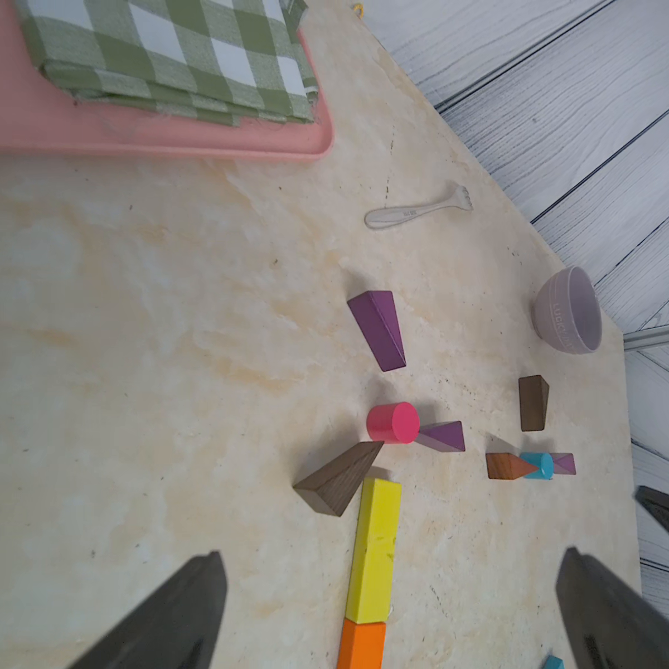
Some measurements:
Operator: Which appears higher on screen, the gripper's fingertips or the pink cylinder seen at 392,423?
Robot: the pink cylinder seen at 392,423
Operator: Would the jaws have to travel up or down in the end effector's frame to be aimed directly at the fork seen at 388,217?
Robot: up
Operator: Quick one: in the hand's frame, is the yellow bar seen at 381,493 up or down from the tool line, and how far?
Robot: 0.126 metres down
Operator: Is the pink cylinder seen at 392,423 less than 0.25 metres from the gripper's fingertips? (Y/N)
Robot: Y
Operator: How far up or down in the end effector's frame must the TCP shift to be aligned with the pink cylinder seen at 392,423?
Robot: 0.082 metres down
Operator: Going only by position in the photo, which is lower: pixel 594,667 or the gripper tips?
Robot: pixel 594,667
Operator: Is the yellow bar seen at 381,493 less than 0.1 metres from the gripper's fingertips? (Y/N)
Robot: N
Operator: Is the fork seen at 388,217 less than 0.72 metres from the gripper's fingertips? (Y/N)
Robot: Y
